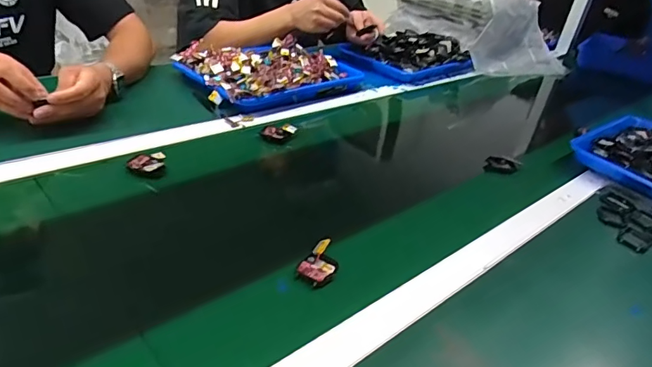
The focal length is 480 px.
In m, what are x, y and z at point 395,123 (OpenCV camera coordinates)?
(0.393, -0.336, 2.683)

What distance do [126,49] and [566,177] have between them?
0.807 metres

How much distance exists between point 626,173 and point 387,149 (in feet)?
6.223

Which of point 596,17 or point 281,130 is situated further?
point 596,17

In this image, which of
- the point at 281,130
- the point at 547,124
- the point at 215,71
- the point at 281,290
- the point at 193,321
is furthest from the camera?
the point at 547,124

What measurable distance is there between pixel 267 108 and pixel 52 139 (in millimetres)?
337

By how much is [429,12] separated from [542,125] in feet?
2.310

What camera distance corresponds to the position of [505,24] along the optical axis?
4.030ft

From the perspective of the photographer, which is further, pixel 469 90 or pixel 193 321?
pixel 469 90

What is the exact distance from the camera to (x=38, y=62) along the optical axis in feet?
3.182

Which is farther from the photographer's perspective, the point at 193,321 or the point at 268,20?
the point at 268,20

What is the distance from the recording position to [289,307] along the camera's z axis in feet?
1.615

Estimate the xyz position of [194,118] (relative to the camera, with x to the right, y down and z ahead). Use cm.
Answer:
(-21.9, -10.8, 79.6)

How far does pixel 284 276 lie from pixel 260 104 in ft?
1.319

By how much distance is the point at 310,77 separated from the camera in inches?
37.07

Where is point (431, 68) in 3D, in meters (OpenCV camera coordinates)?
(0.253, -0.278, 1.146)

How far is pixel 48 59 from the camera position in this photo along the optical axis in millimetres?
986

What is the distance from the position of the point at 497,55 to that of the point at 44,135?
1070 millimetres

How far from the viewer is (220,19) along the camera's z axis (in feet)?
3.517

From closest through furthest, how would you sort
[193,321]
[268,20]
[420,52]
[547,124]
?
[193,321]
[268,20]
[420,52]
[547,124]

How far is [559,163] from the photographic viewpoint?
0.908 meters

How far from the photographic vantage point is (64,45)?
2.272 m

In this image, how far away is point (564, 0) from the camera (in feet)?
5.144
